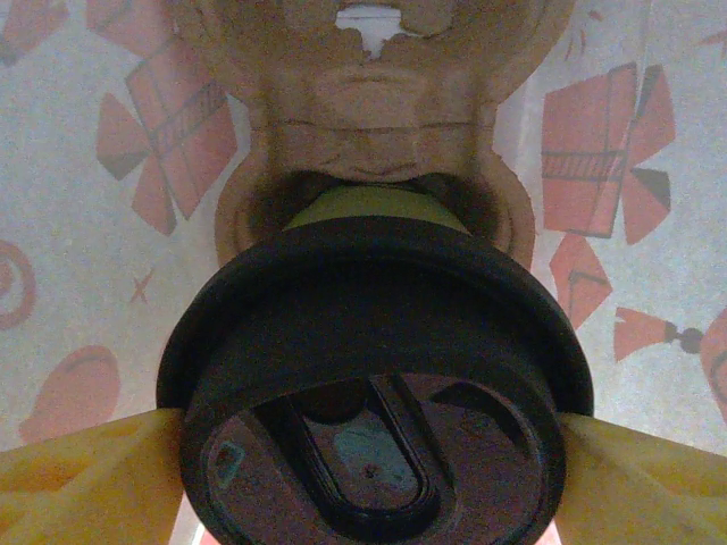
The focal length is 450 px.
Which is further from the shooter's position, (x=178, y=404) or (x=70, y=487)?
(x=178, y=404)

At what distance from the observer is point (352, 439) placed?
77 millimetres

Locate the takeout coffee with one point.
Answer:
(375, 375)

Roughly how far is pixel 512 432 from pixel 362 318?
0.031 m

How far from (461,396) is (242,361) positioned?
3.5 centimetres

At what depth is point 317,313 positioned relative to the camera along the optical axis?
7.1cm

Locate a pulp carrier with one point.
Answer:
[375,125]

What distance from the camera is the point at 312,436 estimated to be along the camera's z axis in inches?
3.03

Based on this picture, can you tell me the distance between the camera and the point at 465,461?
7.5cm

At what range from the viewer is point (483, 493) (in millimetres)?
78

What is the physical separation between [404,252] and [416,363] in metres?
0.020

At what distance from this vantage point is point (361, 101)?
12.2cm

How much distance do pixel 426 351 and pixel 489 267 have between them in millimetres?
22

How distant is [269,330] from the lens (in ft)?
0.239

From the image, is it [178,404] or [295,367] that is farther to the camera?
[178,404]

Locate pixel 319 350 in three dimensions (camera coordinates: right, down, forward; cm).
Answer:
(-0.6, 1.1, 6.5)

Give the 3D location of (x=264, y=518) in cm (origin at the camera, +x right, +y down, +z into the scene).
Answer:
(-1.8, 4.6, 8.2)

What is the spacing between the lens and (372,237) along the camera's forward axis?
7.5cm
